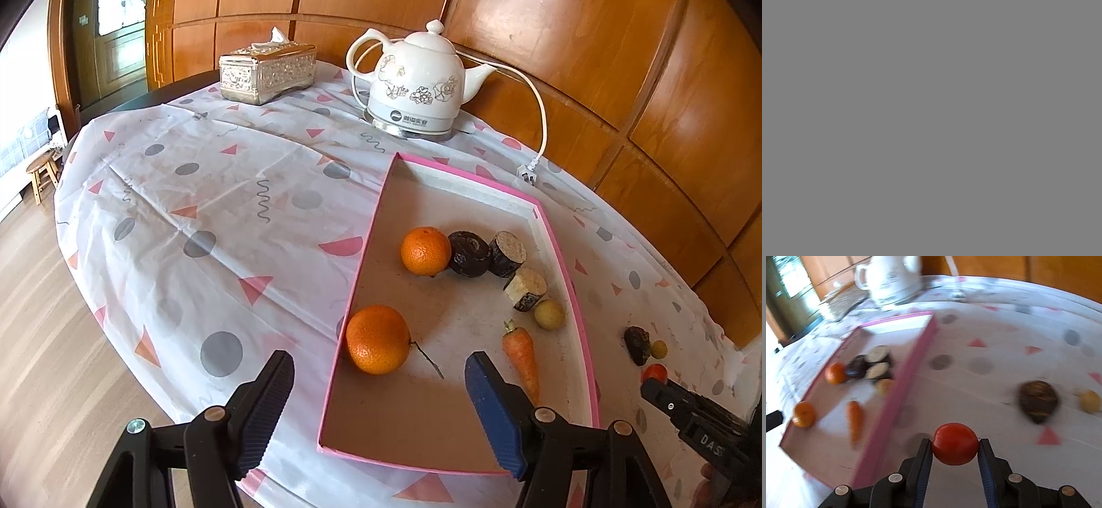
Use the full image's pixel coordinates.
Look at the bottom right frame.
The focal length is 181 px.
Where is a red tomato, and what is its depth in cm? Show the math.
Position in the image: (955, 448)
Endpoints: (955, 422), (955, 465)
Size in pixels = 465 - 422 = 43 px
Physical size ≈ 2.8 cm
Depth = focal length × physical size / size in pixels = 181 × 2.8 / 43 = 11.8 cm
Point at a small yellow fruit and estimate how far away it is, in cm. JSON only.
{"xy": [1090, 400], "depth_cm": 15.8}
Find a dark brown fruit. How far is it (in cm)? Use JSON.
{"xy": [1038, 400], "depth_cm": 16.2}
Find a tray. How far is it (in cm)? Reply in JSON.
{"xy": [917, 355], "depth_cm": 24.0}
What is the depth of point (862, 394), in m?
0.23
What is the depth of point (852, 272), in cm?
61.2
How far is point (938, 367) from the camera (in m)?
0.24
